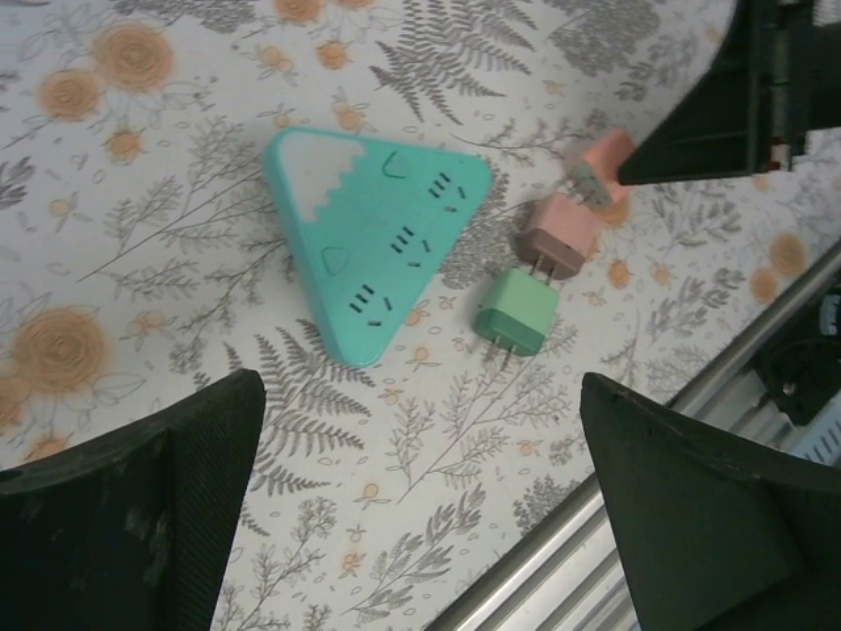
<question>After an up-down flip of the picture, where would the dusty pink plug @ [560, 237] sit relative to the teal triangular socket: right or left?</question>
<answer>right</answer>
<question>Suppose something hits the teal triangular socket on the side opposite the dusty pink plug @ [560, 237]. Does the teal triangular socket move right or left in the image?</question>
<answer>right</answer>
<question>In the camera image, does the green plug @ [511, 309] fail to be on the gripper's right?</question>
<answer>no</answer>
